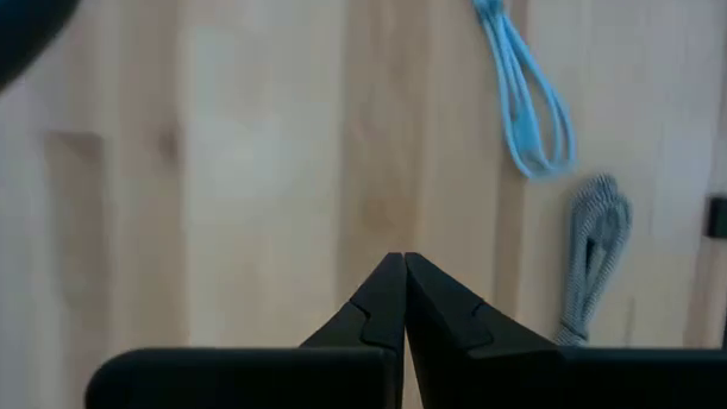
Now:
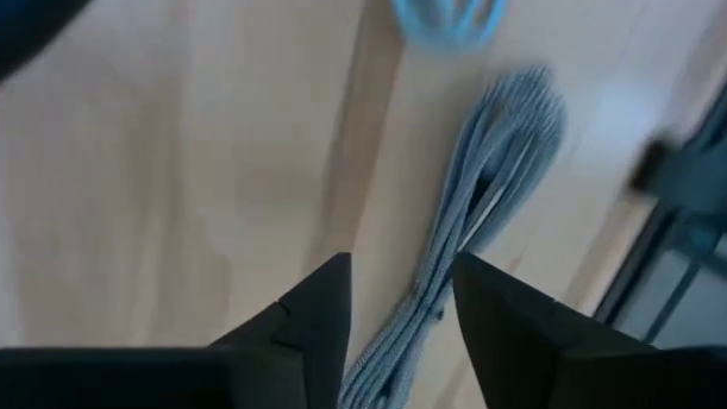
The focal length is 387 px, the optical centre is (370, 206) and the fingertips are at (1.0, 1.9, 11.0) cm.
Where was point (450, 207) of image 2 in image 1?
[574, 265]
